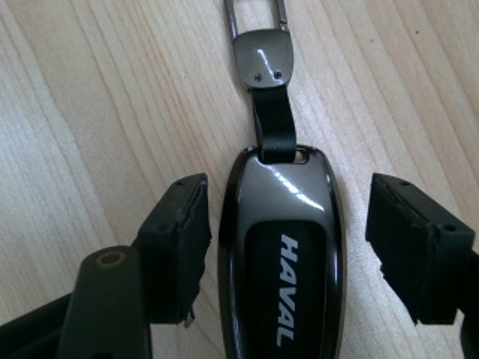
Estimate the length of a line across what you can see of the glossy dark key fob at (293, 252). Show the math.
Real size ~ 3.9 cm
Edge pixels: (219, 252), (343, 252)
Size in pixels = 343 - 219 = 124 px
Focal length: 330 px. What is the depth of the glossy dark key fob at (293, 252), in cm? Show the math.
Distance = focal length * real size / size in pixels = 330 * 3.9 / 124 = 10.4 cm
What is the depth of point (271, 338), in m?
0.10
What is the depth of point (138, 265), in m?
0.06
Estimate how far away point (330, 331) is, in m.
0.10
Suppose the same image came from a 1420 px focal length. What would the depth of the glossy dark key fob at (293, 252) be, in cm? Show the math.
Distance = focal length * real size / size in pixels = 1420 * 3.9 / 124 = 44.7 cm
